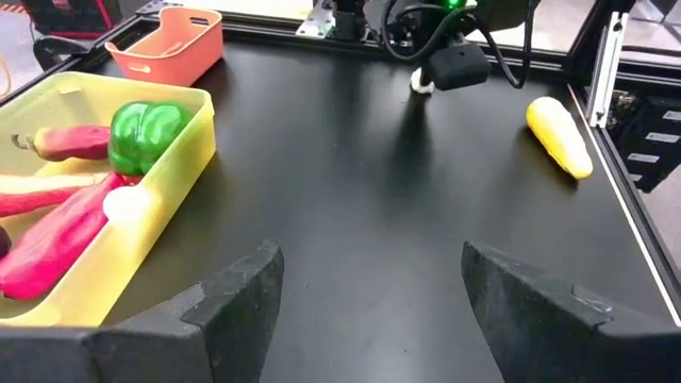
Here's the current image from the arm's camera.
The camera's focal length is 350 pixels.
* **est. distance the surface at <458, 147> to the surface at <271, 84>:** 275 millimeters
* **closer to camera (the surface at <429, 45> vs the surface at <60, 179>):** The surface at <60, 179>
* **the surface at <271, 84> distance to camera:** 497 millimeters
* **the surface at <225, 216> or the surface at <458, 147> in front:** The surface at <225, 216>
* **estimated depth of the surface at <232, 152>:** 398 millimeters
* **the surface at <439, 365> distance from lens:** 253 millimeters
